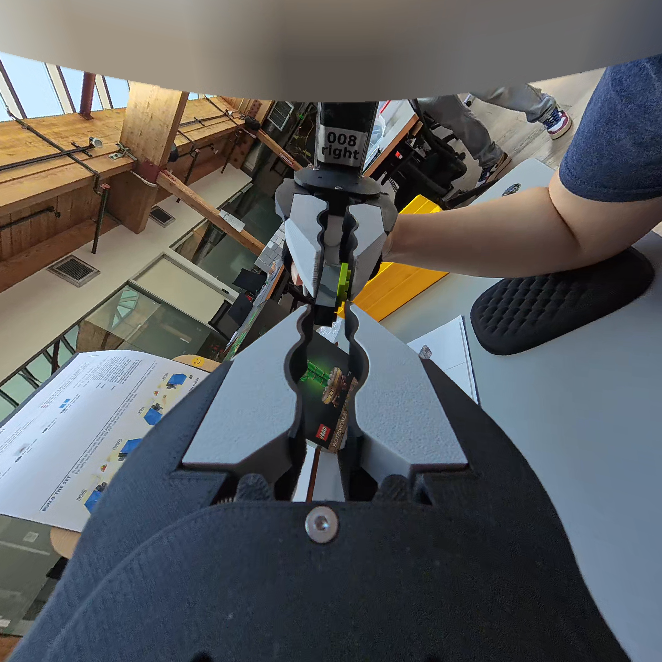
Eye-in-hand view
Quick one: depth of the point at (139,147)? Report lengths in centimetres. Approximately 403.7 cm.
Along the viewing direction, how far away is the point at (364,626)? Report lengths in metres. Approximately 0.039 m.
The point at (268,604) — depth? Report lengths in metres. Approximately 0.041 m.
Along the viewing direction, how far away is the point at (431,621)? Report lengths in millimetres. Approximately 40 mm.
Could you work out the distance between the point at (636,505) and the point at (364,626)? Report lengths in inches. Approximately 11.9 in.
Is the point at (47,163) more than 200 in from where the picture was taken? No.
